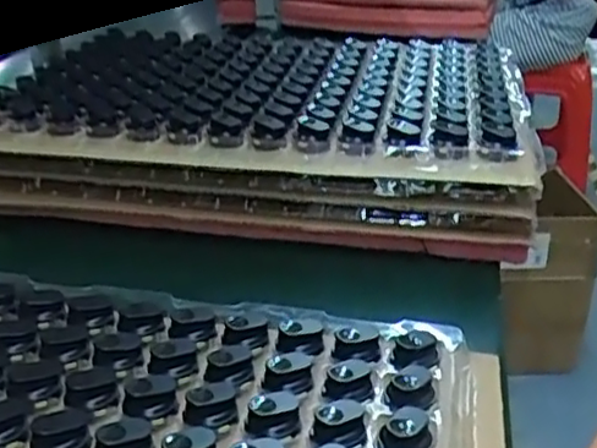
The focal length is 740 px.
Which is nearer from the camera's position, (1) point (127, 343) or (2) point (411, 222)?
(1) point (127, 343)

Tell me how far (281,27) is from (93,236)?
638mm

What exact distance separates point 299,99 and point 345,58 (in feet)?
0.41

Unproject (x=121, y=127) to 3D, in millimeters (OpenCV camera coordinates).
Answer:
(-144, -78, 605)

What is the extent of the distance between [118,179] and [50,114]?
86 millimetres

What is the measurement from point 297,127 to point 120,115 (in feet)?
0.50

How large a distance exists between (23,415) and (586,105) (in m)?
1.97

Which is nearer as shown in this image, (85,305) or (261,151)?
(85,305)

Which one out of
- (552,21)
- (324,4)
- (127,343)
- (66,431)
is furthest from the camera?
(552,21)

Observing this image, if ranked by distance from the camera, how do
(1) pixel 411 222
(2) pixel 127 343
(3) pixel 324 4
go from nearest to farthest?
(2) pixel 127 343 → (1) pixel 411 222 → (3) pixel 324 4

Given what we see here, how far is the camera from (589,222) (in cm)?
143.9

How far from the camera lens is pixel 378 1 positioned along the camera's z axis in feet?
3.99

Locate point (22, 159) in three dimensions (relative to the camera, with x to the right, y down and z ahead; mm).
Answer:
(-231, -54, 620)

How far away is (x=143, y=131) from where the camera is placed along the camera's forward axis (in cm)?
59.6

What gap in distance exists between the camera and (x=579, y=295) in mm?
1476

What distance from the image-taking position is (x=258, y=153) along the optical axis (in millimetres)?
583

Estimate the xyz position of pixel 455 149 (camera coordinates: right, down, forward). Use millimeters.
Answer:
(120, -57, 571)

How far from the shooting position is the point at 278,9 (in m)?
1.17

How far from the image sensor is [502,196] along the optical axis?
564 mm

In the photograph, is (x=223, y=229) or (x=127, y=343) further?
(x=223, y=229)

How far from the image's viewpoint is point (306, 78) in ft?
2.35

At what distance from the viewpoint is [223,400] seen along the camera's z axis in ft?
1.35

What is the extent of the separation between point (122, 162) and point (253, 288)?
0.15 meters
